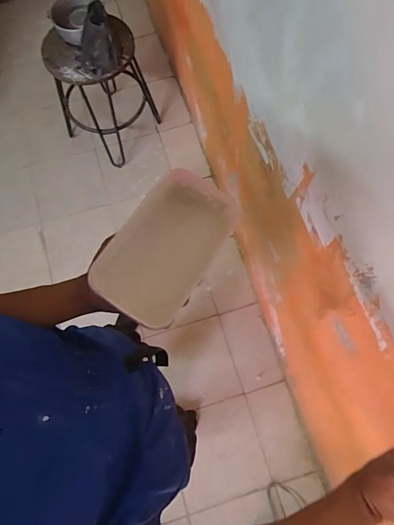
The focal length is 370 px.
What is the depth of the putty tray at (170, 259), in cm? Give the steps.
Edges: (206, 179), (117, 312)
Real size ≈ 19.3 cm
Apparent size = sqrt((206 - 117)^2 + (312 - 179)^2) = 160 px
Depth = focal length * real size / apparent size = 370 * 19.3 / 160 = 44.6 cm
